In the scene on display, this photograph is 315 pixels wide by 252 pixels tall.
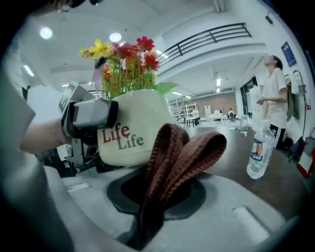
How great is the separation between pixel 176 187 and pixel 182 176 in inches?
0.49

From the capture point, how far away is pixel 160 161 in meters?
0.074

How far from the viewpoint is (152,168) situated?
0.242 ft

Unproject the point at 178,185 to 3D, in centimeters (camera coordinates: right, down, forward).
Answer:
(1.9, 5.4, 5.7)

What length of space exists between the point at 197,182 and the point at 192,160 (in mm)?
24

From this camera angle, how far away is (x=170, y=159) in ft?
0.216

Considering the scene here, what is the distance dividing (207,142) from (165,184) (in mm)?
57

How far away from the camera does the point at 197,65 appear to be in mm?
1676

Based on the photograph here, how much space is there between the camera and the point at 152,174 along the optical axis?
0.072m

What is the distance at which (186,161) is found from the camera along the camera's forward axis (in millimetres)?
61

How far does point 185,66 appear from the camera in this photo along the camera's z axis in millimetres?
1870

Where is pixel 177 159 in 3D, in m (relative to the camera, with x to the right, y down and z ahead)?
(0.018, 0.031, 0.067)

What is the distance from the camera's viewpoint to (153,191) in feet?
0.202

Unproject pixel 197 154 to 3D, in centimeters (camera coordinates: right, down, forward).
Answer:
(3.5, 2.5, 5.9)

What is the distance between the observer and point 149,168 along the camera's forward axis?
0.242 feet
